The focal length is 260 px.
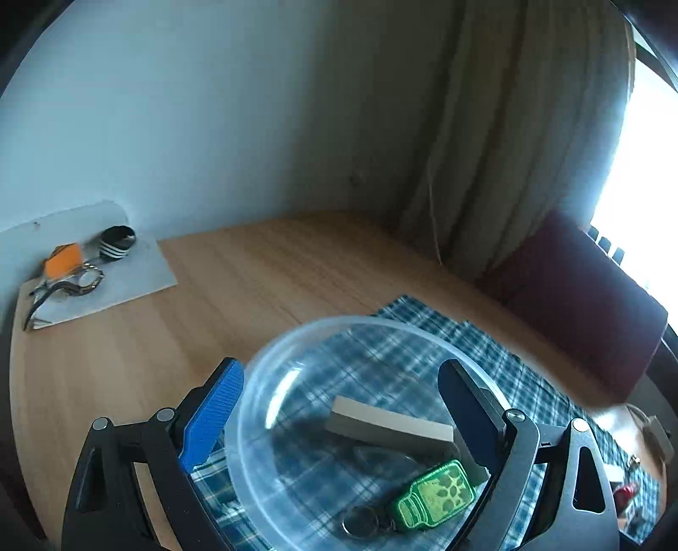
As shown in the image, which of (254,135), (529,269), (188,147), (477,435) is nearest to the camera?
(477,435)

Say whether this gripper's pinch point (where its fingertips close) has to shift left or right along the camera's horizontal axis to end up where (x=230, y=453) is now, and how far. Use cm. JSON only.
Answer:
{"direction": "left", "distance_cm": 5.7}

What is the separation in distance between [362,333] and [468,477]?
17.8cm

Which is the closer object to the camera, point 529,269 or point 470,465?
point 470,465

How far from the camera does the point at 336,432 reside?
0.162 meters

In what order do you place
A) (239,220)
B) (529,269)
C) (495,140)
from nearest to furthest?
(239,220) < (529,269) < (495,140)

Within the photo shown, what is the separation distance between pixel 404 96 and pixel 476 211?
355 mm

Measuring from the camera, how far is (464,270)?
0.656 metres

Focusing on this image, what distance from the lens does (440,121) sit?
562 millimetres

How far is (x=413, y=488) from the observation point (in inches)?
4.78

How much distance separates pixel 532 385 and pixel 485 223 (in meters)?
0.454

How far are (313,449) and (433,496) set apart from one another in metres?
0.088

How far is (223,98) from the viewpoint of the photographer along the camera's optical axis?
282 millimetres

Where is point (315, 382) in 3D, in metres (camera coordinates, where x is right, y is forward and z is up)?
(-0.020, 0.204, -0.078)

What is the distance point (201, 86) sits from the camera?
9.70 inches

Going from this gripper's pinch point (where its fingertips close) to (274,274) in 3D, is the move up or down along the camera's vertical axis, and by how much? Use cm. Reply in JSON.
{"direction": "up", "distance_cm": 5.1}

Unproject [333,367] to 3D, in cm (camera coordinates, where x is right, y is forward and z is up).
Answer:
(-0.5, 22.3, -7.1)

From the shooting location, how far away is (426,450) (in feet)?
0.503

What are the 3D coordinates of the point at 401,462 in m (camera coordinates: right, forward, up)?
(0.046, 0.156, -0.129)

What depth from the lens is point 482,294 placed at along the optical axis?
468mm

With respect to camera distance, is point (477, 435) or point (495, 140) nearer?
point (477, 435)

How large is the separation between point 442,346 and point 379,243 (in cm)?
31.7

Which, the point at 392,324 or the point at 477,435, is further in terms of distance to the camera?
the point at 392,324

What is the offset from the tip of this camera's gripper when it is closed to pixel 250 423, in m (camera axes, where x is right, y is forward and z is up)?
(-0.054, 0.006, -0.048)

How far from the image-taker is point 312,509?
116mm

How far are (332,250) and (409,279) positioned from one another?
13.5 centimetres

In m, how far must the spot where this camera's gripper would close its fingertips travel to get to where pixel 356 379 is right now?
0.099
